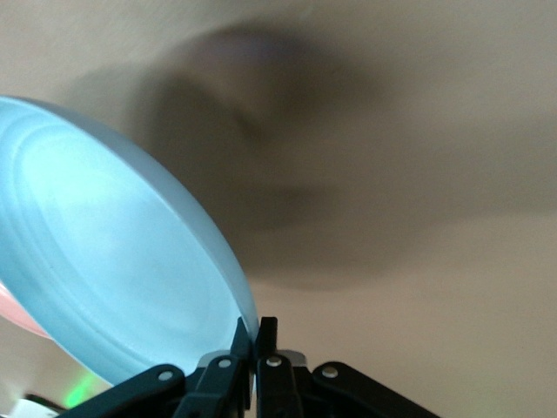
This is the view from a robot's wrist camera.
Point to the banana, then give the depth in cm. Not in the image
